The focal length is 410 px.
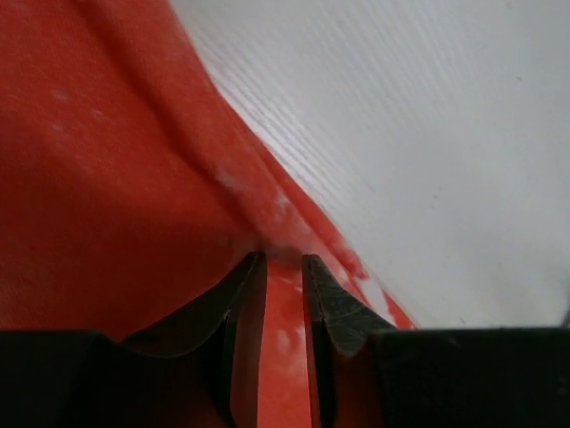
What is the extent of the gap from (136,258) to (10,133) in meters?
0.049

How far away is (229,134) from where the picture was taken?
0.137m

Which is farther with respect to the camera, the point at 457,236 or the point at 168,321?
the point at 457,236

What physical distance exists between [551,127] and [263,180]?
0.204 metres

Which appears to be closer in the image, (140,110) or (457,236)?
(140,110)

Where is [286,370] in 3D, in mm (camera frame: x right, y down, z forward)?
(1, 68, 179)

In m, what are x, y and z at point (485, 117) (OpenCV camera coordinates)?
(0.105, -0.050, 0.213)

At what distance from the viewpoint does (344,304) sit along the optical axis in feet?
0.304

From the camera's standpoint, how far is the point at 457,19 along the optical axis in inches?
7.25

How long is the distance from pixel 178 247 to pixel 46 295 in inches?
1.58

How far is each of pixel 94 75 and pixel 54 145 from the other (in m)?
0.022

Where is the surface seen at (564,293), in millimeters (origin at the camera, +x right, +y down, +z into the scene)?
(224, 64, 321)

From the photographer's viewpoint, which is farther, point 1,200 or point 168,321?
point 1,200

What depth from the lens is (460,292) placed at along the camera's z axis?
24.5cm

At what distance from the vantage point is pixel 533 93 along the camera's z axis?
0.229 m

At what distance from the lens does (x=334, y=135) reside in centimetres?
16.6

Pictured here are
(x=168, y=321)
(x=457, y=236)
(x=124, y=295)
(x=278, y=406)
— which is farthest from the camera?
(x=457, y=236)

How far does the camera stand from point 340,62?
6.25 inches

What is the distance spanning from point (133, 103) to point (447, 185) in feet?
0.518

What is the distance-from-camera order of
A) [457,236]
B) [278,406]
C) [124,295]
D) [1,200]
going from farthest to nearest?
[457,236] > [278,406] > [124,295] > [1,200]

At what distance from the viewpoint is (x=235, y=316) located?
87 millimetres

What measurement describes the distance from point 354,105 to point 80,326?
12.7 centimetres

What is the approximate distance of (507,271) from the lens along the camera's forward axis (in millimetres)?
266
